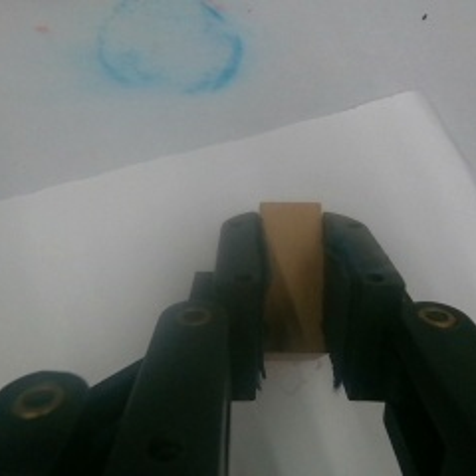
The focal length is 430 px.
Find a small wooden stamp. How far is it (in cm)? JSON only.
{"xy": [292, 288], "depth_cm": 9.5}
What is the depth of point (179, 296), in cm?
11.6
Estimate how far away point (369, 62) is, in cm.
15.2
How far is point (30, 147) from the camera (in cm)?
12.7
